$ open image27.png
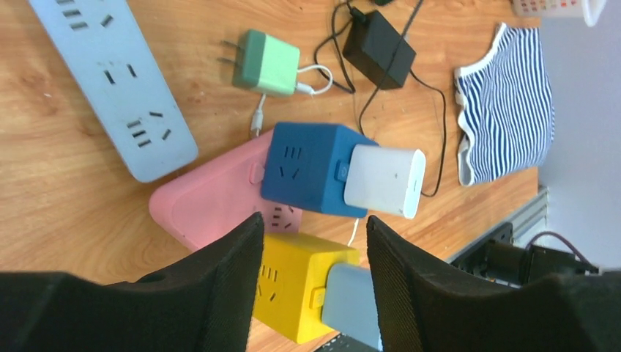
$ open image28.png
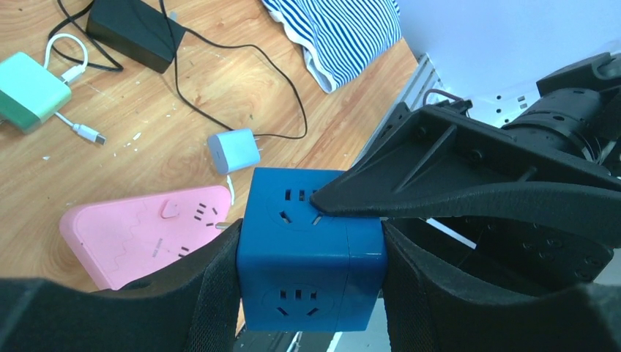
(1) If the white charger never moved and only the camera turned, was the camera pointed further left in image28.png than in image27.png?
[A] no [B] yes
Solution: [A] no
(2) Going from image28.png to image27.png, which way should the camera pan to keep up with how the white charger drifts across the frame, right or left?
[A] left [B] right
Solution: [B] right
